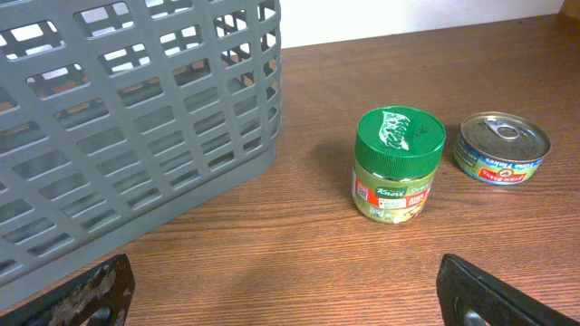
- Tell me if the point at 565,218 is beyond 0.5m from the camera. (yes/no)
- No.
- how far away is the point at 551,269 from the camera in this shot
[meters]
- 0.219m.
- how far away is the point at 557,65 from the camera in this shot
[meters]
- 0.427m.
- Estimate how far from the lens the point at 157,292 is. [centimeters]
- 23.9cm.
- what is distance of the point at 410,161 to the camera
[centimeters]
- 20.9cm.
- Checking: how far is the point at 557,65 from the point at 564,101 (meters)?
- 0.105m.
